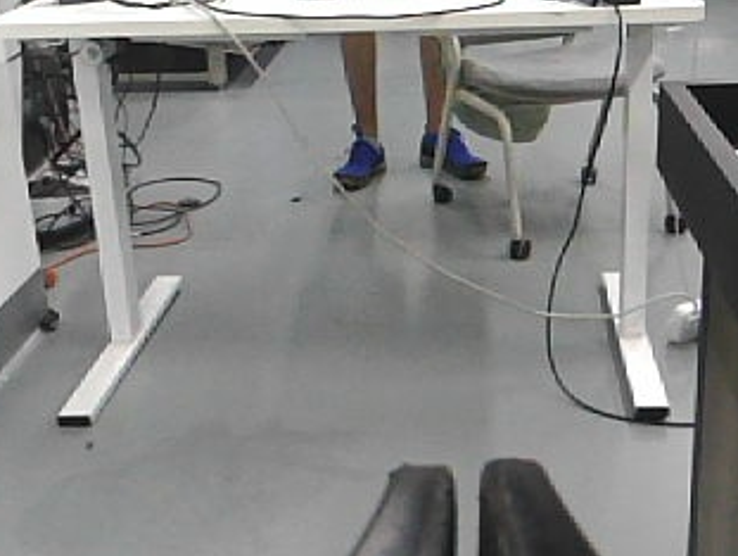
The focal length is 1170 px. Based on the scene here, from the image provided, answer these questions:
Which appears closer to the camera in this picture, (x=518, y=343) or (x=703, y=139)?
(x=703, y=139)

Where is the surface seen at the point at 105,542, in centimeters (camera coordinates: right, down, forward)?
(-40.4, 40.8, 185.8)

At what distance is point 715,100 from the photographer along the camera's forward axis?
1.281 metres

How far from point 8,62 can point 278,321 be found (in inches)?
30.54

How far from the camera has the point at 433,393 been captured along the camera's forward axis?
2.269m

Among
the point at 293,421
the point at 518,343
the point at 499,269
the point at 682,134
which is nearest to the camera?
the point at 682,134

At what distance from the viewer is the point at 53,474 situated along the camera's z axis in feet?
6.746

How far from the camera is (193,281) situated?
2861mm

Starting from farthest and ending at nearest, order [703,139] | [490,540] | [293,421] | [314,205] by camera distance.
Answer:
[314,205], [293,421], [703,139], [490,540]

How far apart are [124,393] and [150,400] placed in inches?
2.69

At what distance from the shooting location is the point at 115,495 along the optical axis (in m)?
1.981

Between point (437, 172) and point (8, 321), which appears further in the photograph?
point (437, 172)

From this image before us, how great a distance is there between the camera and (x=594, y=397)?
2.217m

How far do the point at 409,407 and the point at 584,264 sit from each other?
2.720 ft

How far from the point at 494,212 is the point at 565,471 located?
1.332 meters

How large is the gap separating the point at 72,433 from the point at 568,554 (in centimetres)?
217.9

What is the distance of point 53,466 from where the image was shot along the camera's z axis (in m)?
2.082

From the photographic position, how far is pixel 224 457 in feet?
6.821

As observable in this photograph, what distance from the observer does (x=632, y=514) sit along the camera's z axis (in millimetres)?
1854

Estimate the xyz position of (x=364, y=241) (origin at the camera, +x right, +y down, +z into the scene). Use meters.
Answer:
(-0.013, -0.096, 3.060)

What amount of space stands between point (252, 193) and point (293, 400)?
1336mm

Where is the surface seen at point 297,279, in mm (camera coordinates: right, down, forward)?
(-172, 3, 2843)

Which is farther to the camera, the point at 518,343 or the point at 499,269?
the point at 499,269
